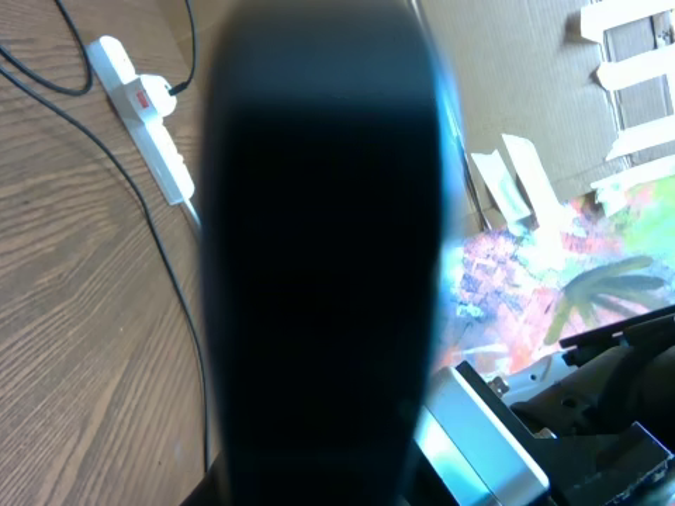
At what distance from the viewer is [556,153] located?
3.274 ft

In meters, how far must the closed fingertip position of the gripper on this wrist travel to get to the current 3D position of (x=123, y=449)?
0.300

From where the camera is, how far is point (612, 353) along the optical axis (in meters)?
0.228

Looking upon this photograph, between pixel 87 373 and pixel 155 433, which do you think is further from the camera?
pixel 155 433

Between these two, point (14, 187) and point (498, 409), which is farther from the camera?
point (14, 187)

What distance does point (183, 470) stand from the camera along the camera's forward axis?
391mm

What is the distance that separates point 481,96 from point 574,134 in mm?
216

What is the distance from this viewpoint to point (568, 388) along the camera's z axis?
213mm

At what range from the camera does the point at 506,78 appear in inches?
36.67

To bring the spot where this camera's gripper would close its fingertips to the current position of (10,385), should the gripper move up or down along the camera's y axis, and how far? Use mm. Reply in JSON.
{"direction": "down", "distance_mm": 45}

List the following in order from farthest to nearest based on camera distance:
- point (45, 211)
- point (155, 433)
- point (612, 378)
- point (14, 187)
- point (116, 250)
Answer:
1. point (116, 250)
2. point (155, 433)
3. point (45, 211)
4. point (14, 187)
5. point (612, 378)

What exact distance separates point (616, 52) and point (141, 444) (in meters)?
1.046

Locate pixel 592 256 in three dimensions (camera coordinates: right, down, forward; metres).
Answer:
(0.586, 0.008, 1.092)

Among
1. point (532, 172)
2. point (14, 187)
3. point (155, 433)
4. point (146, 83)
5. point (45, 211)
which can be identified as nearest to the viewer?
point (14, 187)

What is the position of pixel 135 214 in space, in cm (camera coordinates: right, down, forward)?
(-21.6, -4.1, 47.3)

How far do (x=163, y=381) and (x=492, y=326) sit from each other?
916 millimetres

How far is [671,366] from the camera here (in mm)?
178

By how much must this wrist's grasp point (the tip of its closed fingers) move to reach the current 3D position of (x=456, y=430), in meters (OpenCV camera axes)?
(0.042, 0.018, 0.041)

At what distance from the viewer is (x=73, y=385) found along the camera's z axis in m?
0.304

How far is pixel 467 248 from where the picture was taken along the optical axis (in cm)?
107.4

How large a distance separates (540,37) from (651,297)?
0.667m

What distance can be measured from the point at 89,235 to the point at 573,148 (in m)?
0.959

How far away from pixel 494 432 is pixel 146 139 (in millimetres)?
514

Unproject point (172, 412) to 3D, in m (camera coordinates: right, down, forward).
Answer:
(-0.151, 0.146, 0.406)

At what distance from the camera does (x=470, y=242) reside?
1.068 metres

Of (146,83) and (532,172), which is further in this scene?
(532,172)

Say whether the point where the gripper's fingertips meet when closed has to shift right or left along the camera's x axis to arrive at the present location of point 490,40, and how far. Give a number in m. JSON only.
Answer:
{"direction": "right", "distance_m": 0.301}
